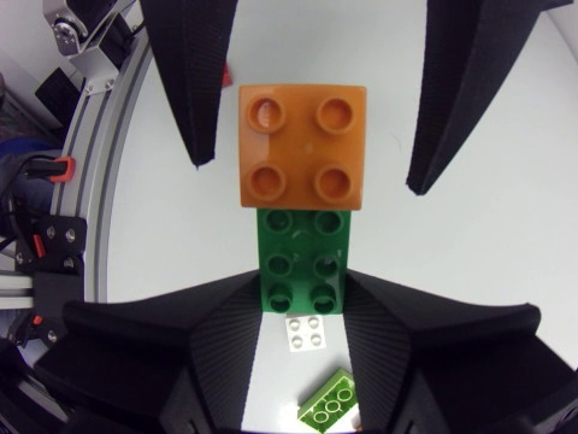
(1) The dark green brick seen at x=304, y=259 — depth? Report lengths in cm.
Solution: approximately 10.2 cm
(2) The light green brick seen at x=329, y=404 — depth? Report lengths in cm.
Solution: approximately 20.5 cm
(3) The orange brick seen at x=300, y=145 — depth? Report lengths in cm.
Solution: approximately 6.7 cm
(4) The white brick seen at x=307, y=334 — depth? Report lengths in cm.
Solution: approximately 21.7 cm
(5) The spot at pixel x=495, y=153 — depth? Report lengths in cm.
Solution: approximately 25.3 cm
(6) The spot at pixel x=200, y=148 — depth? Report lengths in cm.
Solution: approximately 7.4 cm
